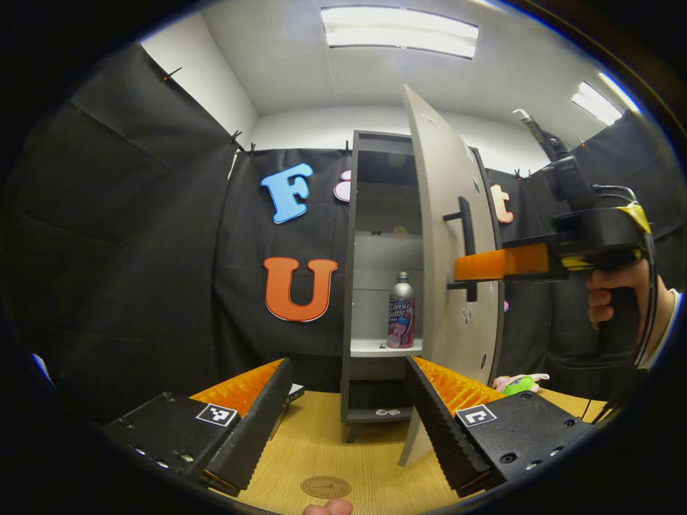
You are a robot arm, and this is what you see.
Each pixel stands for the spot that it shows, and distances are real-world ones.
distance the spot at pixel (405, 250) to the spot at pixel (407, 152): 38 centimetres
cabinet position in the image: (380, 271)
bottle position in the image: (401, 310)
